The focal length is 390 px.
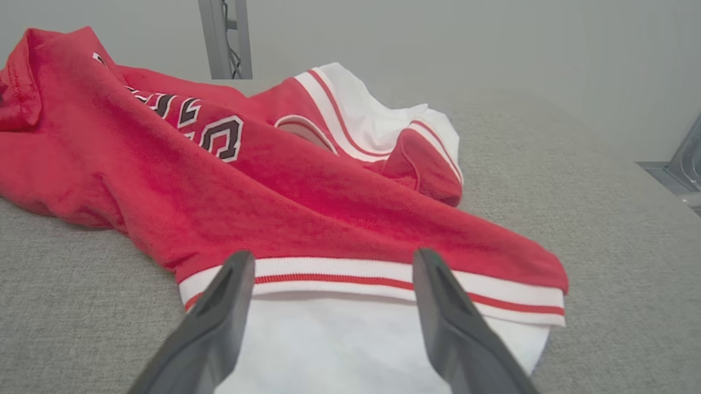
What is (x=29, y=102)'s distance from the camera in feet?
0.774

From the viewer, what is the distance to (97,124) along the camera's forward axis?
20.6 centimetres

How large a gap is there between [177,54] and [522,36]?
0.584 metres

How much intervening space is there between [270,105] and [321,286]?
127 millimetres

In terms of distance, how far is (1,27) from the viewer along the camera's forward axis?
56.7 centimetres

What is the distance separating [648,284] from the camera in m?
0.211

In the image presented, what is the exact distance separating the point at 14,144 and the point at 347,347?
226 millimetres

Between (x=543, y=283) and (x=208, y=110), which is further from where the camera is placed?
(x=208, y=110)

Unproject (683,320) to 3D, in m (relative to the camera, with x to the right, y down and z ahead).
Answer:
(0.164, 0.061, 0.195)

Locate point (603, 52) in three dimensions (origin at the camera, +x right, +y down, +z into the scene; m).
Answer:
(0.460, -0.262, 0.756)

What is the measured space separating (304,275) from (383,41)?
0.615 meters

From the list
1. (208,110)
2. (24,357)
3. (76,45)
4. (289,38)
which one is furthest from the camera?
(289,38)

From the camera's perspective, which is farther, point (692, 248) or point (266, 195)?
point (692, 248)

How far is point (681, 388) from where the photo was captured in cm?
16.4

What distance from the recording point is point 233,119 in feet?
0.613

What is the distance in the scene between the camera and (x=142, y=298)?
0.165 metres

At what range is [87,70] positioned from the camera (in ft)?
0.733

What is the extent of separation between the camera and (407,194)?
0.168 meters

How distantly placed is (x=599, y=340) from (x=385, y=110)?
18.5 cm

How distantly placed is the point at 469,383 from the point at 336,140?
18.2cm

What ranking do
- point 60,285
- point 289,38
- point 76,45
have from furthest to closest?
point 289,38 > point 76,45 > point 60,285

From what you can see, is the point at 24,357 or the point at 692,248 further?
the point at 692,248

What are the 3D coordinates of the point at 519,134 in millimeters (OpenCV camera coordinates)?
(139, -51, 339)
